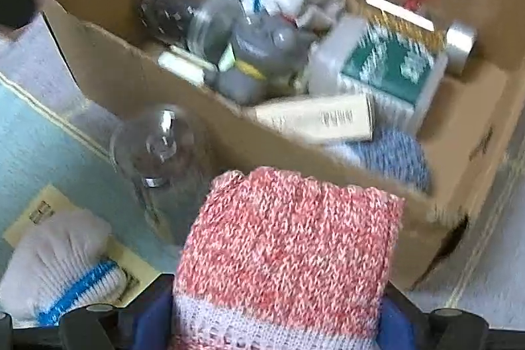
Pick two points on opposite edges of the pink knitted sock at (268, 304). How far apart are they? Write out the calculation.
Real span ≈ 5.2 cm
Endpoints: (174, 292), (377, 319)
Span in pixels = sqrt((377 - 174)^2 + (319 - 292)^2) = 205 px
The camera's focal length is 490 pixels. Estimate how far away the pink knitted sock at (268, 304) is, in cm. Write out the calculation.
Distance = focal length * real span / span in pixels = 490 * 5.2 / 205 = 12.4 cm
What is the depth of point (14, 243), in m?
0.30
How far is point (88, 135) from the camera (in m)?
0.35
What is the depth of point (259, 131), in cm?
22.6
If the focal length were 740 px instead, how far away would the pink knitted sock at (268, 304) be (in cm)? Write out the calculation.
Distance = focal length * real span / span in pixels = 740 * 5.2 / 205 = 18.8 cm
